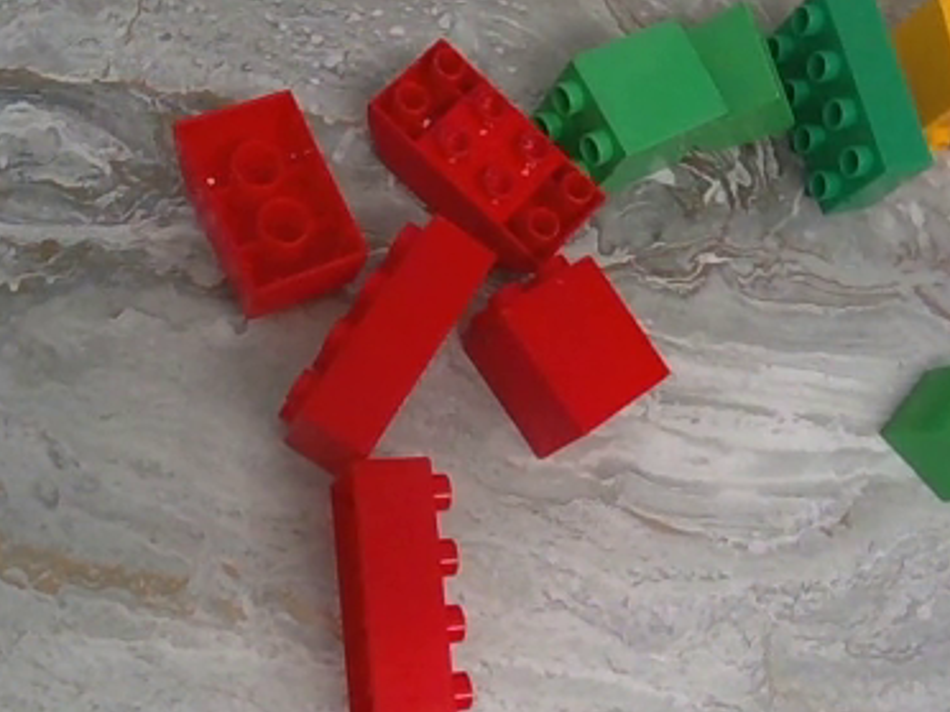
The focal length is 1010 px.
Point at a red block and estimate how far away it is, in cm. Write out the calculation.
Location: (271, 207)
Edges: (222, 110), (314, 298)
Size in pixels = √((314 - 222)² + (298 - 110)²) = 209 px
Real size ≈ 5.2 cm
Distance = focal length · real size / size in pixels = 1010 · 5.2 / 209 = 25.1 cm
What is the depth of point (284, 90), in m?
0.279
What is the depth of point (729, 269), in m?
0.312
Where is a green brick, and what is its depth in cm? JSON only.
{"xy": [856, 133], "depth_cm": 30.4}
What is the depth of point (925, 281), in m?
0.335
